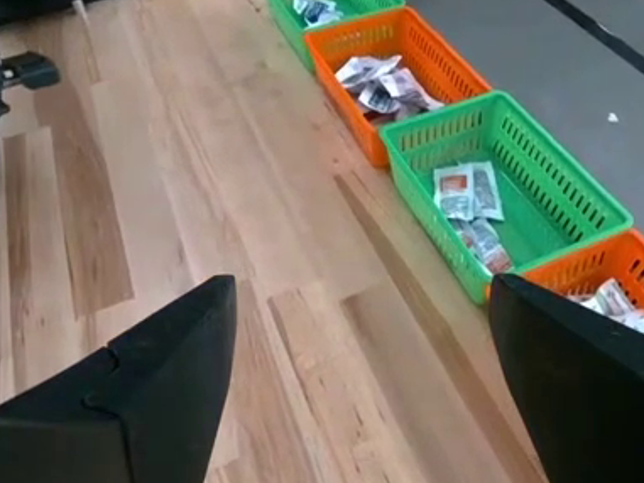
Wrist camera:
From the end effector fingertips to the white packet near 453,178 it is 349 mm.
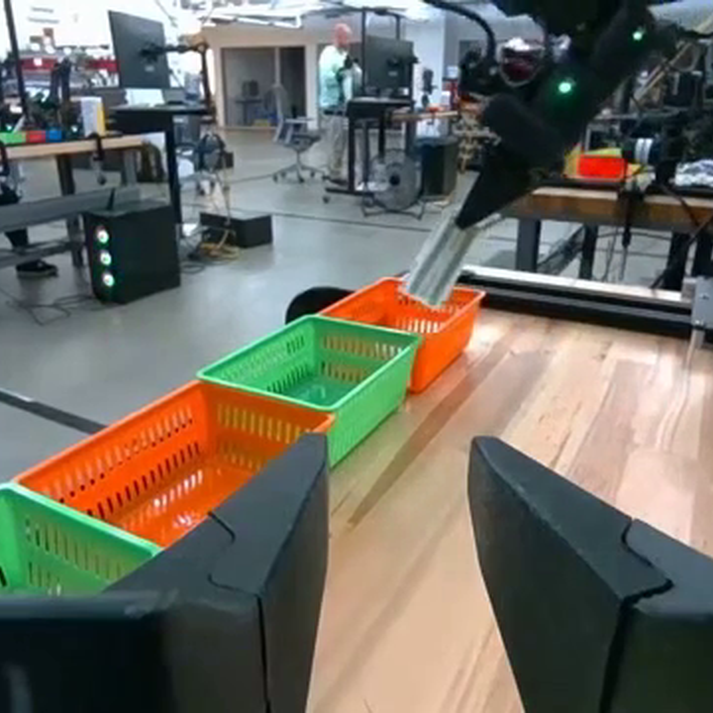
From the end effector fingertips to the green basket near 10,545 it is 288 mm.
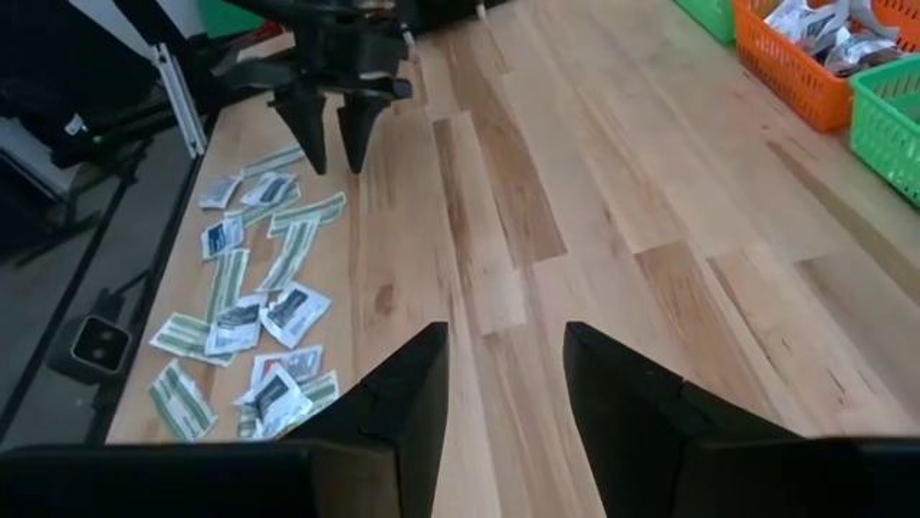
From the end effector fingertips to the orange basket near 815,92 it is 369 mm.
